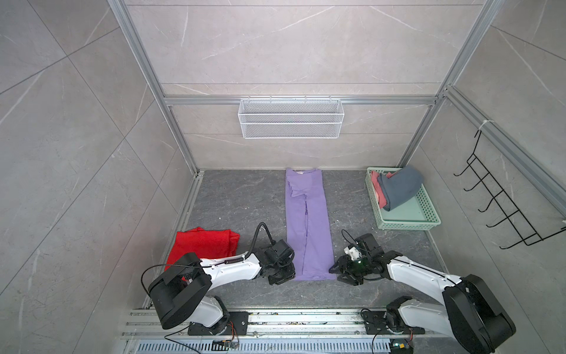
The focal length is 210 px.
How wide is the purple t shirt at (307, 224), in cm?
19.7
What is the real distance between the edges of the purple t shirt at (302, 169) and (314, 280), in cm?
59.2
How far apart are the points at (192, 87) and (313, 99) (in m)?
0.512
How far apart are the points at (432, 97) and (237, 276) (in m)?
1.050
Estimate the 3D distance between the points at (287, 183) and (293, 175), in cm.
6.6
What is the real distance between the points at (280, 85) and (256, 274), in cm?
73.1
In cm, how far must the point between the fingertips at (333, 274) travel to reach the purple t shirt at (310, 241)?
16.7
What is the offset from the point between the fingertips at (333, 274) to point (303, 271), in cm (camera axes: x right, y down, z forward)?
-12.0, -0.8, 1.3
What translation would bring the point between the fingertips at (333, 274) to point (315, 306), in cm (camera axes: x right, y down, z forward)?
-7.8, 9.7, -4.7
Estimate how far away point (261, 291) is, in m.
0.823
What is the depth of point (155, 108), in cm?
90.8
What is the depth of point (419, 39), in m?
0.781
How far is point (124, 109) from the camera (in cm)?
73.4
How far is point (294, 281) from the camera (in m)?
0.845
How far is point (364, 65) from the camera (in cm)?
83.6
